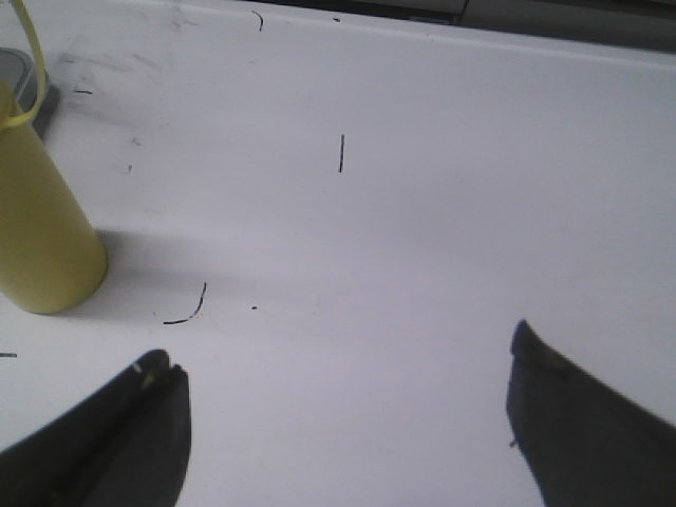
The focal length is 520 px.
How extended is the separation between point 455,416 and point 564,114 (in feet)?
0.963

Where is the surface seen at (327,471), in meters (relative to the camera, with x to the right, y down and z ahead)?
(-0.004, 0.132, 0.300)

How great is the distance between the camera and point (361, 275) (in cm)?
36.5

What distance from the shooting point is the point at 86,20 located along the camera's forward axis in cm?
46.0

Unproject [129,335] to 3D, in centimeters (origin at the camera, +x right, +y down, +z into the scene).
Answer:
(-12.9, 5.9, 32.8)

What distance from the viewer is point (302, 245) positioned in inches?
14.63

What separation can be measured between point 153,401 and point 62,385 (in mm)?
252

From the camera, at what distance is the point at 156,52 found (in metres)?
0.451

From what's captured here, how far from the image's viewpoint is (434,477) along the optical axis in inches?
11.96

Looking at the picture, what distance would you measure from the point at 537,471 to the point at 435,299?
261mm

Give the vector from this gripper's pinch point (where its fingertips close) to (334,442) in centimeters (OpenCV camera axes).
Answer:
(-0.3, 8.6, 19.1)

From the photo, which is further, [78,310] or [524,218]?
[524,218]

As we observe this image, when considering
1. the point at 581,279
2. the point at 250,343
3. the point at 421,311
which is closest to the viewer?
the point at 250,343

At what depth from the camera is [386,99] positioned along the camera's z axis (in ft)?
1.481

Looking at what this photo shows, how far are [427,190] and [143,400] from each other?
33.9 centimetres

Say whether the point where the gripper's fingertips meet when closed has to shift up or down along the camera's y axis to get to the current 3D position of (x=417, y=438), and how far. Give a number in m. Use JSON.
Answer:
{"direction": "down", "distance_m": 0.087}

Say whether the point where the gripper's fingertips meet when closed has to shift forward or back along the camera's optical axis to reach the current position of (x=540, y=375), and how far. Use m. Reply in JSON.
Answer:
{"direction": "back", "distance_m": 0.019}

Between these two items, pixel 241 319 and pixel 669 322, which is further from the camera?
pixel 669 322

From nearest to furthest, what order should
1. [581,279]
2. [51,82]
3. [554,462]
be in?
[554,462], [581,279], [51,82]

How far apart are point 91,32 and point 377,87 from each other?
0.828 feet

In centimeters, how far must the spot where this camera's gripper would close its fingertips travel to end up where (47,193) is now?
21.0

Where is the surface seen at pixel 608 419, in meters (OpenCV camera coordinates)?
(0.042, 0.027, 0.080)

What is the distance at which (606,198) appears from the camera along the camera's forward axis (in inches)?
16.67

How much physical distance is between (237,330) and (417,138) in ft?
0.713

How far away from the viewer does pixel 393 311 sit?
1.162 ft

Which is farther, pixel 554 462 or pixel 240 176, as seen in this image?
pixel 240 176

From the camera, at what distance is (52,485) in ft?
0.219
